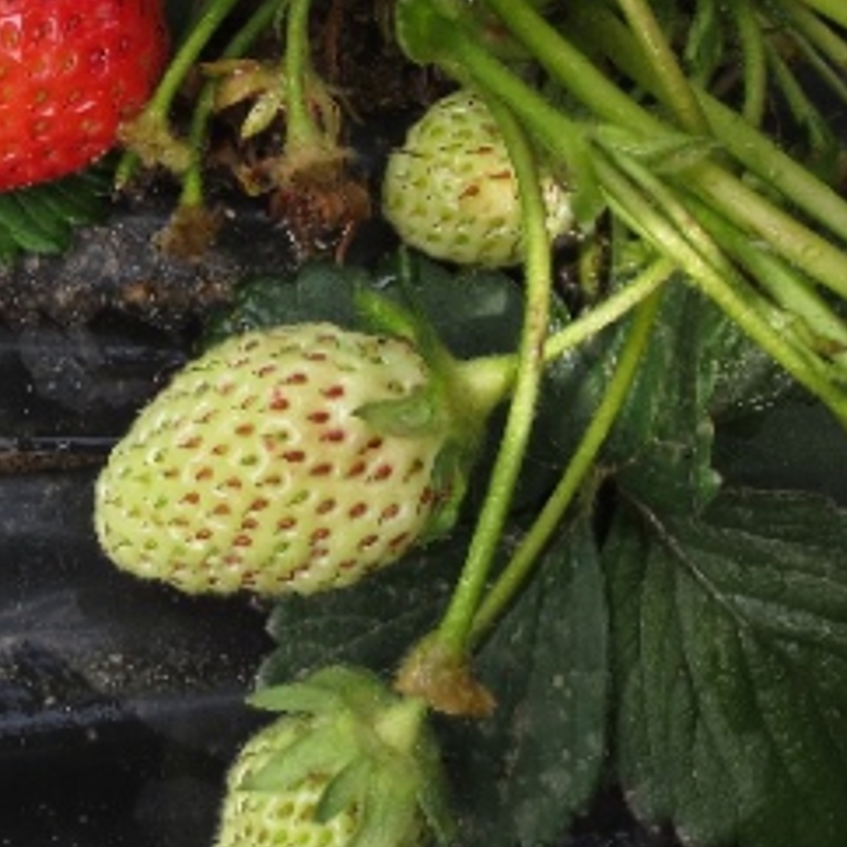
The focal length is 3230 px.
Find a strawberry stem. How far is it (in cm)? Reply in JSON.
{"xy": [512, 418], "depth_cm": 36.3}
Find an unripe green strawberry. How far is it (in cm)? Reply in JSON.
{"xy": [278, 463], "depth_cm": 36.4}
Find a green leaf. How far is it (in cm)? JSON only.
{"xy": [785, 673], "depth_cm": 41.6}
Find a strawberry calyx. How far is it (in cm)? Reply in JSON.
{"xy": [358, 761], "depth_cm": 36.6}
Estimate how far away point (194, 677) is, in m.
0.414
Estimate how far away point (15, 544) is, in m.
0.415
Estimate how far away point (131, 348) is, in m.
0.427
